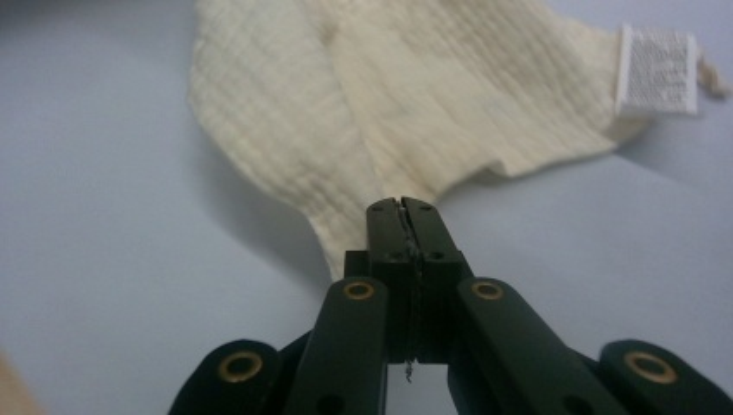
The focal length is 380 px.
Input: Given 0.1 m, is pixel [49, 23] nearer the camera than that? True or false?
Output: False.
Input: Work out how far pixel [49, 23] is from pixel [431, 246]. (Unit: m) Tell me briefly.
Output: They're about 0.306 m apart.
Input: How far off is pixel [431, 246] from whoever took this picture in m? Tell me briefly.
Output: 0.084 m, roughly.
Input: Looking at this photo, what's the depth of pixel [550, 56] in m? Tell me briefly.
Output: Maybe 0.183 m.
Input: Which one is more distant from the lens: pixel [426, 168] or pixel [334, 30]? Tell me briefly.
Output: pixel [334, 30]
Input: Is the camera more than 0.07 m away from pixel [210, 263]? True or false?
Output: True.
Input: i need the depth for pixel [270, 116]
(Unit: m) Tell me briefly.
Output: 0.146 m or so.
